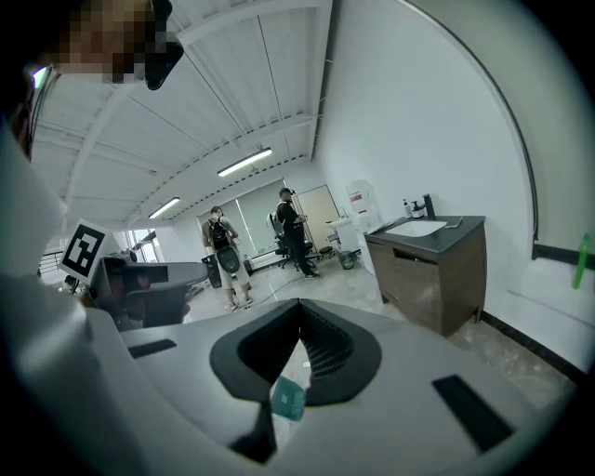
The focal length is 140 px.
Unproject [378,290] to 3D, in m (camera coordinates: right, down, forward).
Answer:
(0.934, 0.683, 1.467)

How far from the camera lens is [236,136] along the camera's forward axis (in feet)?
7.073

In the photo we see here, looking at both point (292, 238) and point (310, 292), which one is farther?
point (292, 238)

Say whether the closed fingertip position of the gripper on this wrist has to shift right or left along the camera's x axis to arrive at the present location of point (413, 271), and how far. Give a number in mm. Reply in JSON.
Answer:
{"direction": "right", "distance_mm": 637}

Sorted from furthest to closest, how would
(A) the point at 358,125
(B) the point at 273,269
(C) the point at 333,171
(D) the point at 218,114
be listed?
(B) the point at 273,269 > (C) the point at 333,171 > (D) the point at 218,114 > (A) the point at 358,125

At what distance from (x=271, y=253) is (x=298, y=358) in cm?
364.3

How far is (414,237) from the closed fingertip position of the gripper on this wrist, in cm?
87.9

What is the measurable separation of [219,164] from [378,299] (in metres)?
3.819

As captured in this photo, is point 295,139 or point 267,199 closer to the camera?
point 295,139

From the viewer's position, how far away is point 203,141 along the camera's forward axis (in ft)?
6.213

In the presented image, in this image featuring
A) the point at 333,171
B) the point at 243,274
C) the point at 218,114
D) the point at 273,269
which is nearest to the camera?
the point at 218,114

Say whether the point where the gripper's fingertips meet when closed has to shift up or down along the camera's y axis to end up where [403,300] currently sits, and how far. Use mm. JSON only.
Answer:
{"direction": "down", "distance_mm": 415}

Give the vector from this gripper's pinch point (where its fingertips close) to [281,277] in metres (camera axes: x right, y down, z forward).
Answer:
(-0.425, 0.982, 3.045)

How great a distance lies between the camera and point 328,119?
6.364ft

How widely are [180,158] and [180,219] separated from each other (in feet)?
10.588

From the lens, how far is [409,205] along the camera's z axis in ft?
3.466

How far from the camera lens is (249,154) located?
297.3 centimetres

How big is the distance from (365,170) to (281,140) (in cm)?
223.2

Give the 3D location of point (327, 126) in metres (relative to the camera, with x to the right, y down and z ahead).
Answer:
(0.491, -1.873, 2.111)

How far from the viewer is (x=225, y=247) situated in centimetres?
207.9

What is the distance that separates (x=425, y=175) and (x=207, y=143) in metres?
3.075

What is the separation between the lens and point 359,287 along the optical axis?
1.700 metres

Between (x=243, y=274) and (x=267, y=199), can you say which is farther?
(x=267, y=199)

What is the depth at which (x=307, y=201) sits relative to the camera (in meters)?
3.903

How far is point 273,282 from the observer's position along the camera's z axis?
9.966 feet

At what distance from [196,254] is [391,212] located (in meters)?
5.558

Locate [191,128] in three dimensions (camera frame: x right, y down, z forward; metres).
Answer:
(-1.626, -1.572, 1.507)
